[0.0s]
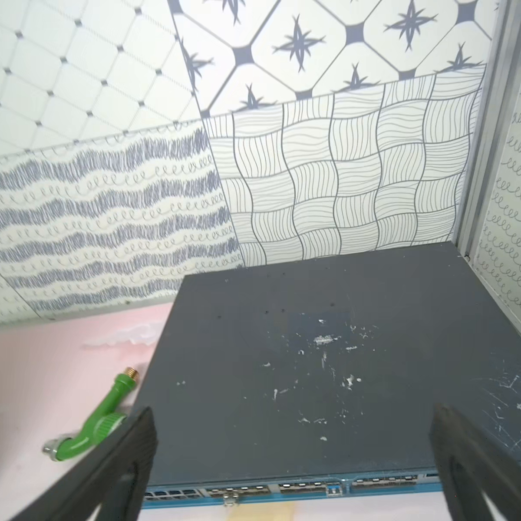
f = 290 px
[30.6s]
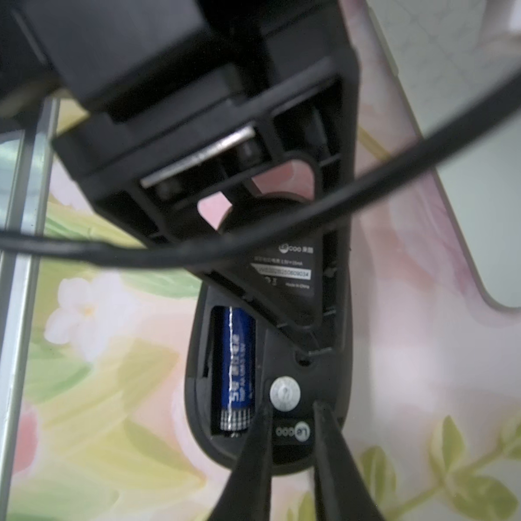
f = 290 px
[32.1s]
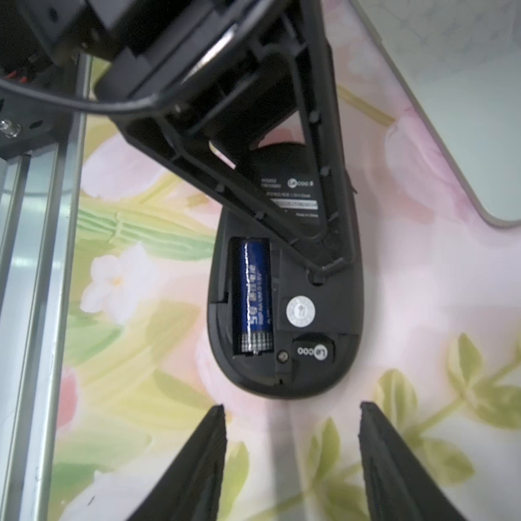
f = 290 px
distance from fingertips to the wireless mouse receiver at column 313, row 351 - 2 cm
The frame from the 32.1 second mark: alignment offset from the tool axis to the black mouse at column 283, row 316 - Left: 0 cm; up: 2 cm
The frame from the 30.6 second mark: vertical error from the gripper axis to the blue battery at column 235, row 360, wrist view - Up: 1 cm
